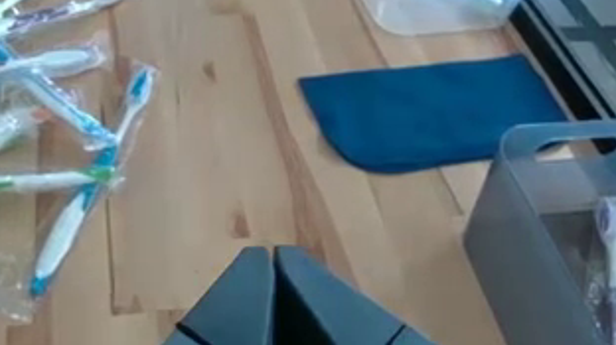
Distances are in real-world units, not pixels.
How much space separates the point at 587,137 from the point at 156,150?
0.266 meters

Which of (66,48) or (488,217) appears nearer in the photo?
(488,217)

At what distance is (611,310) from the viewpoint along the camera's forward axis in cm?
40.1

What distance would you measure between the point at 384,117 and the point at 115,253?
0.727 feet

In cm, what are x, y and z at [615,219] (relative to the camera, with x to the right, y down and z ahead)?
(19.5, 3.0, 44.3)

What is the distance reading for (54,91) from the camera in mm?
419

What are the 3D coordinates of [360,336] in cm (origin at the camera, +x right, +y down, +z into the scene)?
(0.6, 1.9, 7.5)

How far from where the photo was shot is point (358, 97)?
1.625ft

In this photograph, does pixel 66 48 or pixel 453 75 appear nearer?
pixel 66 48

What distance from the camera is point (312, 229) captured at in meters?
0.413

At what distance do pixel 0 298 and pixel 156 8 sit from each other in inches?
11.14

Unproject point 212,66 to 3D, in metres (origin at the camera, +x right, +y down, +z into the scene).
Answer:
(-0.075, -0.083, 0.492)

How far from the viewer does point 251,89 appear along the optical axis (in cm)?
48.4

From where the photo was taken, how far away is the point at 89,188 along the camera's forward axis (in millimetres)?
389

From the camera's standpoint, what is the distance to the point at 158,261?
0.376m

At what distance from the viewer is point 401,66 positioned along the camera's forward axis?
53.2 cm

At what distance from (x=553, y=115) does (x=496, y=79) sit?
0.167 feet

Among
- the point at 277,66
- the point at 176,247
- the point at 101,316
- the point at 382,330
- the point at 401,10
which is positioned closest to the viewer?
the point at 382,330

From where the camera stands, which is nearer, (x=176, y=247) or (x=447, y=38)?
(x=176, y=247)

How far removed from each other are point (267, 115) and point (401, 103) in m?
0.104

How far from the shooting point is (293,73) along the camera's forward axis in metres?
0.503

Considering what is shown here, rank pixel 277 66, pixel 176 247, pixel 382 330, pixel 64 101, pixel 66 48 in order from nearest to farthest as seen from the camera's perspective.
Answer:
pixel 382 330, pixel 176 247, pixel 64 101, pixel 66 48, pixel 277 66

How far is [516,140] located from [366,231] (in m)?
0.105
